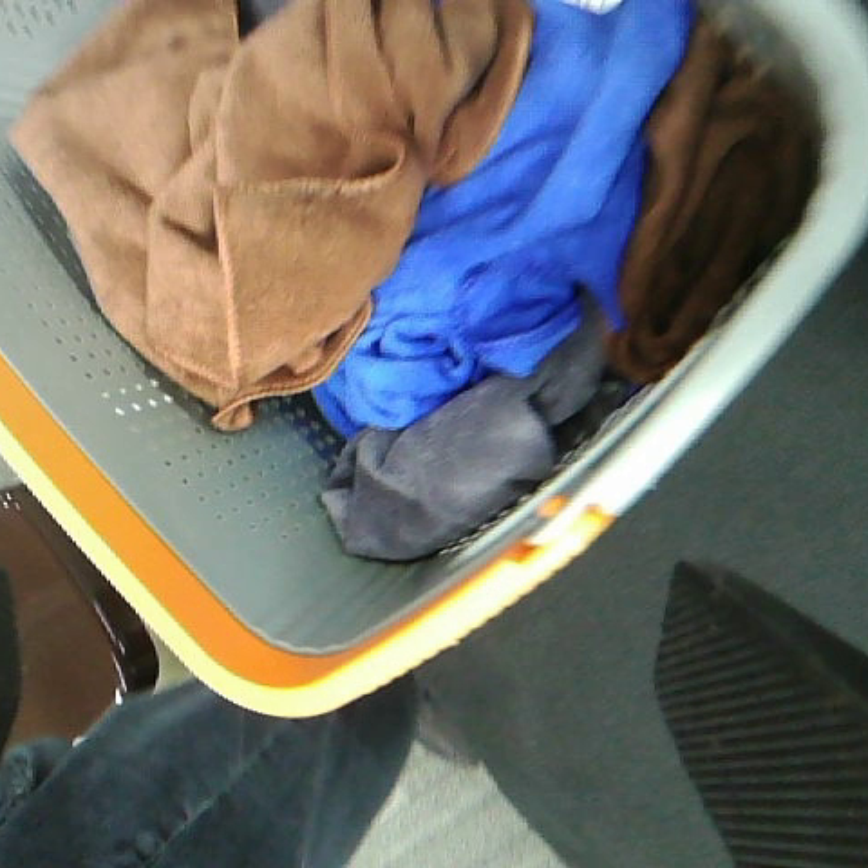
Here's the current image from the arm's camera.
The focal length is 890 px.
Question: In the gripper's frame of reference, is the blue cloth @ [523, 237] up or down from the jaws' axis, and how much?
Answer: 14 mm up in the wrist view.

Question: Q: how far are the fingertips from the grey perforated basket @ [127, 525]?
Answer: approx 192 mm

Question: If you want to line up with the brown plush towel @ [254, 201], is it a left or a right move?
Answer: Left.

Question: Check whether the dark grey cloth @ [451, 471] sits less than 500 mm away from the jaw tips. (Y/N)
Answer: Y

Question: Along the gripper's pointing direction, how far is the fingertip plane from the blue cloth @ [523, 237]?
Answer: About 203 mm.

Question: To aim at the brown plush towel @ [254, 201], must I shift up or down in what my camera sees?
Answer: The gripper should go up.

